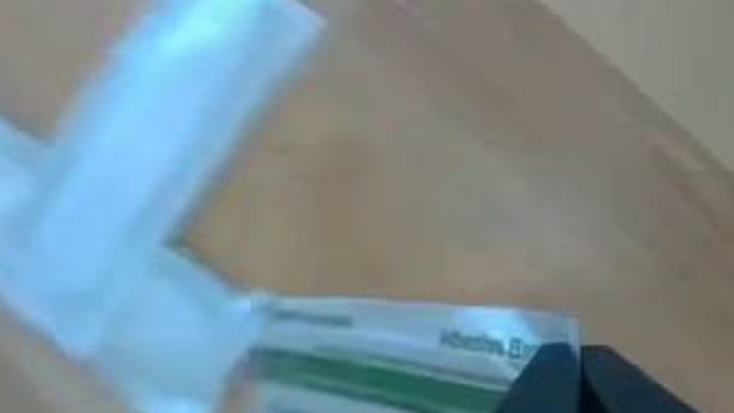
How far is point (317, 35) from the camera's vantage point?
0.166 metres

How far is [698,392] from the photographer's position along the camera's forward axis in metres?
0.136

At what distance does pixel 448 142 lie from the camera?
0.156 metres

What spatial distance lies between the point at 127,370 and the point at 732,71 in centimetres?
13.8

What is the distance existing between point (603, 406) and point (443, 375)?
0.244 feet

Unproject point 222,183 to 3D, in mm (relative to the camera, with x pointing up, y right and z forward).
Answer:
(5, -29, 174)

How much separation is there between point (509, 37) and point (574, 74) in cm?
1.5

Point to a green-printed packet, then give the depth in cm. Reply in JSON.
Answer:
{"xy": [404, 392], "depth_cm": 15.8}

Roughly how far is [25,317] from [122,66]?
60 millimetres

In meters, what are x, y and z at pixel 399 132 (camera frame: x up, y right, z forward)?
(0.015, 0.007, 0.159)

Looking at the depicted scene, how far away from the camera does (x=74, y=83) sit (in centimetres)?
18.7

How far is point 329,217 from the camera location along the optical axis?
0.165 m

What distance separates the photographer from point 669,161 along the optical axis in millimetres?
140

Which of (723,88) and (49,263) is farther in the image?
(49,263)

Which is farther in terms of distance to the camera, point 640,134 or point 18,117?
point 18,117

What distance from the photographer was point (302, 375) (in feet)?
0.544

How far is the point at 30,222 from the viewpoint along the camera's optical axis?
18.9cm

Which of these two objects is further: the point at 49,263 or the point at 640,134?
the point at 49,263
